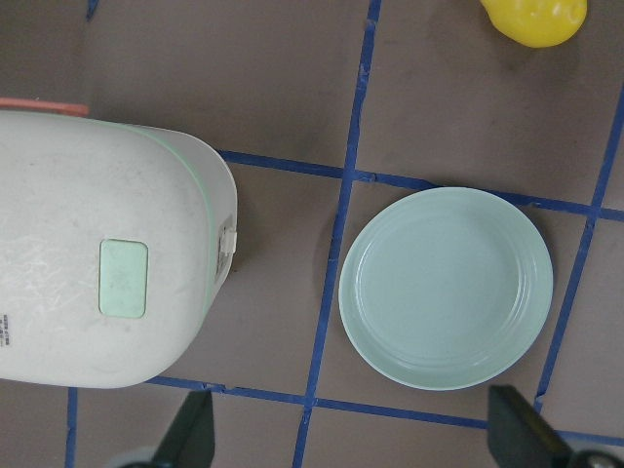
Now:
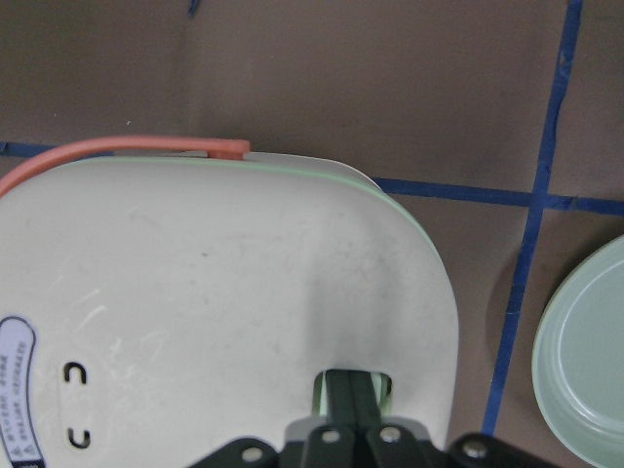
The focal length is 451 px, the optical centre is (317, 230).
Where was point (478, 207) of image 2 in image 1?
[304, 177]
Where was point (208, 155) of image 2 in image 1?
[57, 112]
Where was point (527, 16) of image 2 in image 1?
[336, 36]
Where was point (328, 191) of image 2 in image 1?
[113, 132]
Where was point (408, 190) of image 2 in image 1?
[252, 162]
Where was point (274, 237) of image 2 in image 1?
[74, 156]
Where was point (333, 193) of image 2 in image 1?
[116, 134]
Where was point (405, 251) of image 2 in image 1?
[156, 169]
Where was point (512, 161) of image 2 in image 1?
[328, 143]
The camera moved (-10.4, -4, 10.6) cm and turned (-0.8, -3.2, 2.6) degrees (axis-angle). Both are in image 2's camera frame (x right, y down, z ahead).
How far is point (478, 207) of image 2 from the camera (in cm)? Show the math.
Same point in image 1: (304, 177)
Lens distortion: small
Corrected for the turn = (304, 177) rotated by (0.8, 3.2, -2.6) degrees = (327, 171)
Parallax in x = 327 - 478 = -151 px
Pixels from centre = 327 - 317 = 10 px
Depth = (focal length × move right - pixels from centre × move ahead) / parallax = (451 × (-10.4) - 10 × 10.6) / (-151) = (-4690.4 - 106) / (-151) = -4796.4 / (-151) = 31.8 cm
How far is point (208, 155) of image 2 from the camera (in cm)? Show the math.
Same point in image 1: (57, 112)
Lens distortion: small
Corrected for the turn = (57, 112) rotated by (0.8, 3.2, -2.6) degrees = (84, 120)
Parallax in x = 84 - 208 = -124 px
Pixels from centre = 84 - 317 = -233 px
Depth = (focal length × move right - pixels from centre × move ahead) / parallax = (451 × (-10.4) - (-233) × 10.6) / (-124) = (-4690.4 - (-2469.8)) / (-124) = -2220.6 / (-124) = 17.9 cm
